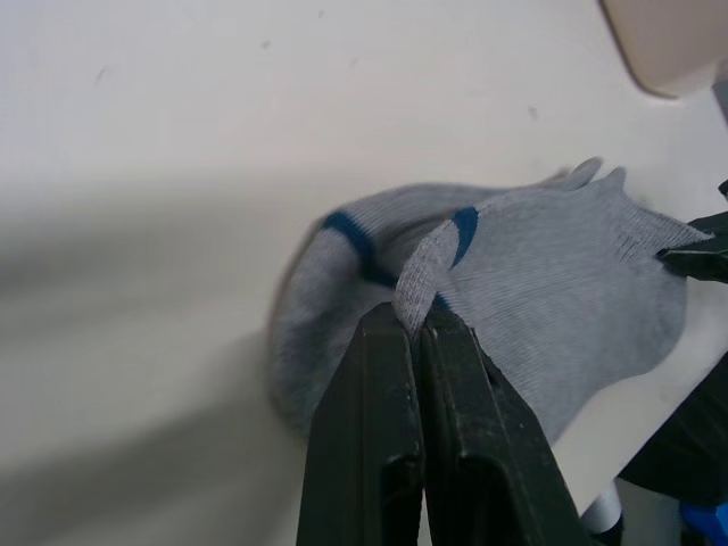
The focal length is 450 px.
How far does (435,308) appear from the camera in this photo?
8.4 centimetres

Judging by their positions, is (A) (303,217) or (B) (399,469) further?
(A) (303,217)

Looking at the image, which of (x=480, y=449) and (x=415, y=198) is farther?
(x=415, y=198)

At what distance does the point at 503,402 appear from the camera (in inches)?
2.64

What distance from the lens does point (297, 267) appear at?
12.6 cm

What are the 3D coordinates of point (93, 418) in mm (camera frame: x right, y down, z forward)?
(-61, 33, 100)

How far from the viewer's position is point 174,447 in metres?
0.108

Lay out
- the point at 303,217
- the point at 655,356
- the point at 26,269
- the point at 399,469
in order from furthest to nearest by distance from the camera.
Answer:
the point at 655,356, the point at 303,217, the point at 26,269, the point at 399,469

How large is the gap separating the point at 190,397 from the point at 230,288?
0.097 ft

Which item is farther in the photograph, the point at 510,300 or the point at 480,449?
the point at 510,300

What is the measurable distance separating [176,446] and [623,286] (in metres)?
0.196

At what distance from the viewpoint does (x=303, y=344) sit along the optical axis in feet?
0.394

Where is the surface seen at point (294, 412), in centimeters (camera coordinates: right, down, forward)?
(-1.9, 3.7, 11.9)

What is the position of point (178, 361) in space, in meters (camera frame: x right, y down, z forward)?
(-0.047, 0.022, 0.112)

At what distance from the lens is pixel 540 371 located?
0.514ft

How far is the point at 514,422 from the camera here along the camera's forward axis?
2.52 inches

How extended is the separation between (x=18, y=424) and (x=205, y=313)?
0.045 m

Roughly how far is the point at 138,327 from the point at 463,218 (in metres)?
0.091

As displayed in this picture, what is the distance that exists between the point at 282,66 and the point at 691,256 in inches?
8.08

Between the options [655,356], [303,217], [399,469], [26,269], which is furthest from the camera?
[655,356]

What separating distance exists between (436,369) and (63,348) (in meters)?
0.084

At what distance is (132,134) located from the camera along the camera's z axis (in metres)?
0.114

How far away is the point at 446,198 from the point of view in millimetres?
150
